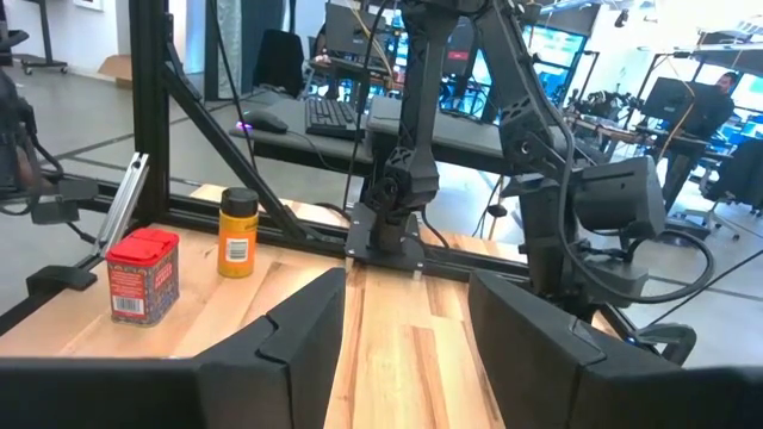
Looking at this photo, what's the depth of the bottle? Round it. Tell me briefly. Answer: It's roughly 19 in from the lens.
real length of the bottle? Round it. Tell me briefly. Answer: Roughly 5 in at its longest.
More than 3 in wide: is that true of the bottle? Answer yes or no. Answer: No
